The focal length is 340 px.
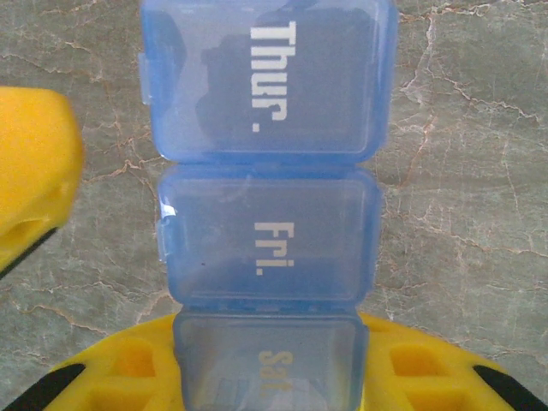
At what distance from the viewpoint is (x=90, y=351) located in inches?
2.68

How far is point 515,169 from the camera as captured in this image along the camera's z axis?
0.547 feet

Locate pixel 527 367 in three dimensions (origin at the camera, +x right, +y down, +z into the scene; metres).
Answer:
(0.127, 0.084, 0.169)

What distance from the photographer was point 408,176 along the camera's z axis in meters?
0.182

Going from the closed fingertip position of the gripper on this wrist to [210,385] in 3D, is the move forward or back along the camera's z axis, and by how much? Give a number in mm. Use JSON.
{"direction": "back", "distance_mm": 25}

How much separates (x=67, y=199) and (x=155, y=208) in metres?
0.151

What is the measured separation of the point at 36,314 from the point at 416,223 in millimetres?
291

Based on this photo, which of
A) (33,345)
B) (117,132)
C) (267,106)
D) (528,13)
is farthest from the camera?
(33,345)

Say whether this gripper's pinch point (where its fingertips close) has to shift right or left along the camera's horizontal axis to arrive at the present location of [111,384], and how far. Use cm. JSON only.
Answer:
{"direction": "left", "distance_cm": 2.9}

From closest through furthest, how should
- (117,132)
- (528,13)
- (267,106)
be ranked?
(267,106), (528,13), (117,132)

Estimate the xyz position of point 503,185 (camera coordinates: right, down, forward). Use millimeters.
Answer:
(115, -9, 169)

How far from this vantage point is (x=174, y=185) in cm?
6.1

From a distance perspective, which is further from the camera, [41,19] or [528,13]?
[41,19]

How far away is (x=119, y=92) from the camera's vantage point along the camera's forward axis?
0.233m

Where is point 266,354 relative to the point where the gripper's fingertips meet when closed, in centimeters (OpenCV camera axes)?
(-0.3, -0.4, -2.5)

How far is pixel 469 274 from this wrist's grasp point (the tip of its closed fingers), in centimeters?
13.0

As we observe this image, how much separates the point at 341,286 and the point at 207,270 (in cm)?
2.6

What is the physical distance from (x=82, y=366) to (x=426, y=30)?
20.3 centimetres

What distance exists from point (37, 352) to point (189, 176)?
29.8 cm

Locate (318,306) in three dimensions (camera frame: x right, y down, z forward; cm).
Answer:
(0.8, 2.0, 6.6)

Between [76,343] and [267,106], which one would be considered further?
[76,343]

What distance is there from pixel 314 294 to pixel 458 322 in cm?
15.1

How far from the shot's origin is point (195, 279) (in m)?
0.066

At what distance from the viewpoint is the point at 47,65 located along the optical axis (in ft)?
0.822

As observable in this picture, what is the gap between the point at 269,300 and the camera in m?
0.066

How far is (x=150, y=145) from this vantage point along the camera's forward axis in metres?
0.227
